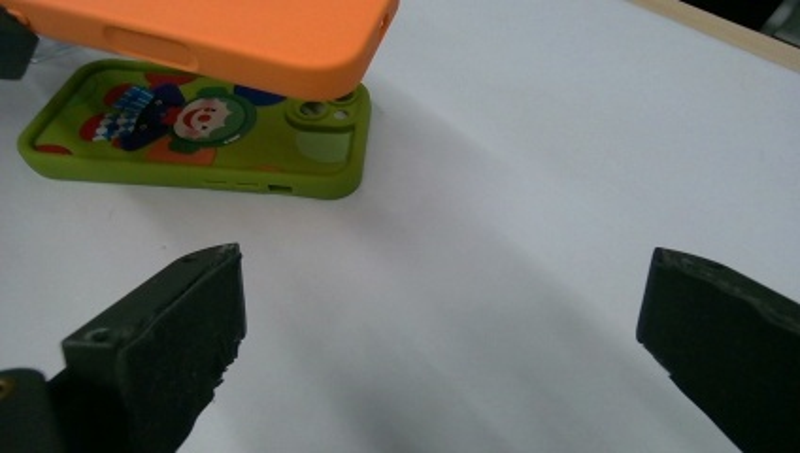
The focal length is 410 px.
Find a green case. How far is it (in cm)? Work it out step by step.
Location: (142, 123)
Endpoints: (36, 115), (367, 141)
Size in pixels = sqrt((367 - 36)^2 + (141 - 115)^2) = 332 px
Real size: about 15.5 cm
Depth = focal length * real size / size in pixels = 410 * 15.5 / 332 = 19.1 cm
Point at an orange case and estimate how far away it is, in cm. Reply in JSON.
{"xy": [293, 48], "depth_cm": 10.9}
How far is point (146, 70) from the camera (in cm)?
21.7
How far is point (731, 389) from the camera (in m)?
0.070
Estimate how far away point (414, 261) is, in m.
0.174
